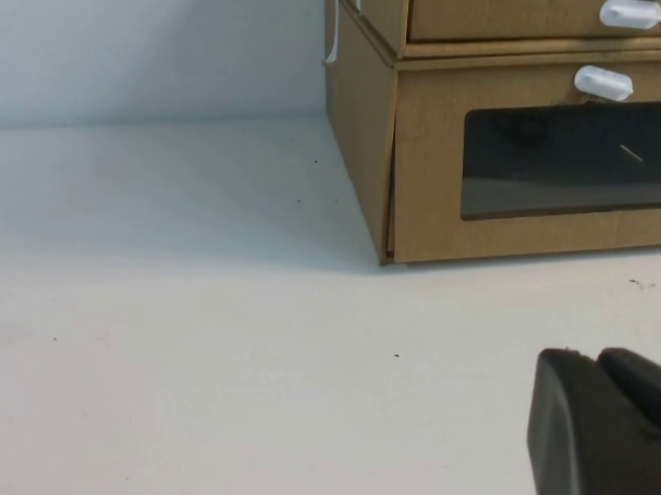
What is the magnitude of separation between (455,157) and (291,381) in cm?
16.9

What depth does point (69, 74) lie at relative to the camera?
2.103ft

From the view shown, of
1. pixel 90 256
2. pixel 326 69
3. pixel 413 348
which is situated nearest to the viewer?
pixel 413 348

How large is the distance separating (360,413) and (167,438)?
95mm

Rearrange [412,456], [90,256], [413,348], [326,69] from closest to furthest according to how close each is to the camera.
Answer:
[412,456] → [413,348] → [90,256] → [326,69]

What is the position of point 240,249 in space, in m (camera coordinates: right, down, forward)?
(-0.064, 0.002, 0.466)

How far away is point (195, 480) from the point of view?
0.295 m

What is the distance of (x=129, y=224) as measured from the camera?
497 mm

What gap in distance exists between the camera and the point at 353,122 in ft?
1.704

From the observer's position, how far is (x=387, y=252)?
0.447 m

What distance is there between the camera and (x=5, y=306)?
0.407 m

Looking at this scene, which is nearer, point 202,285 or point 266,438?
point 266,438

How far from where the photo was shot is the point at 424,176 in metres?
0.409

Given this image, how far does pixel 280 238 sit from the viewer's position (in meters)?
0.481

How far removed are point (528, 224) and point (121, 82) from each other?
1.389 ft

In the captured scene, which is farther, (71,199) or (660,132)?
(71,199)

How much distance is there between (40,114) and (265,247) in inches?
12.95

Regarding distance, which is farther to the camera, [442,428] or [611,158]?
[611,158]

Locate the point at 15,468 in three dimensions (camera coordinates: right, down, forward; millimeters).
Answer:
(-143, 100, 300)

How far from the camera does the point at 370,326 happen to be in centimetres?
39.1

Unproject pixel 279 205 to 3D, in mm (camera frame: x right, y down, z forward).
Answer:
(-41, -34, 527)

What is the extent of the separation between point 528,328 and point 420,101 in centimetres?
14.8

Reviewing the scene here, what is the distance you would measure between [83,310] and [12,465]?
4.65 inches
